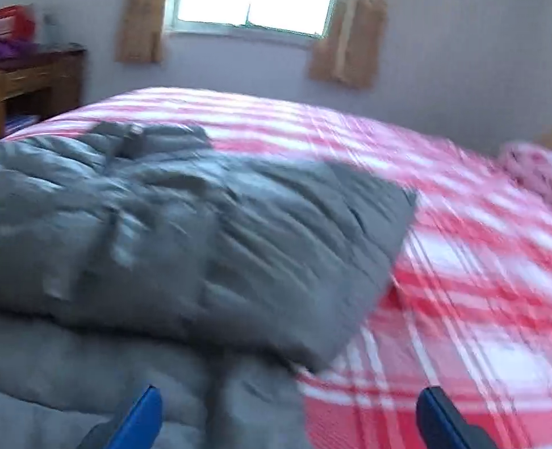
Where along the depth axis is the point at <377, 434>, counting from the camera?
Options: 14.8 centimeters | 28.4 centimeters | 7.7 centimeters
14.8 centimeters

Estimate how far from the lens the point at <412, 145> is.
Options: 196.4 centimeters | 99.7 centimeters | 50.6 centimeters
99.7 centimeters

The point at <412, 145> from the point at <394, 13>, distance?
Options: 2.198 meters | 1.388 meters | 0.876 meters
1.388 meters

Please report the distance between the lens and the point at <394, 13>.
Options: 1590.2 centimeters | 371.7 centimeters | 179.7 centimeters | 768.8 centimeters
179.7 centimeters

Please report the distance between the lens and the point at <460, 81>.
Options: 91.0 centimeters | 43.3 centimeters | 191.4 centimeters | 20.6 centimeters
191.4 centimeters

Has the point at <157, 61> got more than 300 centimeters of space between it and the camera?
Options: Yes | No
No

